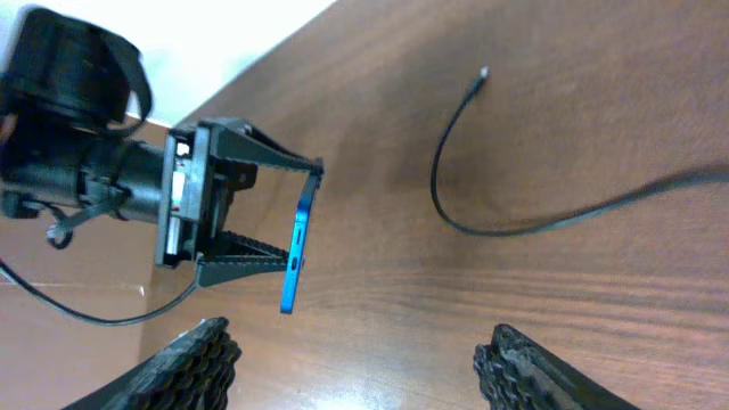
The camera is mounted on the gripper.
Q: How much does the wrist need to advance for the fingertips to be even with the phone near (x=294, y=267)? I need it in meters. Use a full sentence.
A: Along the gripper's pointing direction, the phone near (x=294, y=267) lies ahead of the fingertips by 0.131 m.
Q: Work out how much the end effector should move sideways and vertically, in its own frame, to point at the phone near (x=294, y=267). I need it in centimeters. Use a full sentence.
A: To center the phone near (x=294, y=267) on the tool axis, the gripper moves 4.5 cm left and 6.7 cm down.
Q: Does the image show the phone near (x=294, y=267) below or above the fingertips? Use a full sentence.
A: The phone near (x=294, y=267) appears above the fingertips in the image.
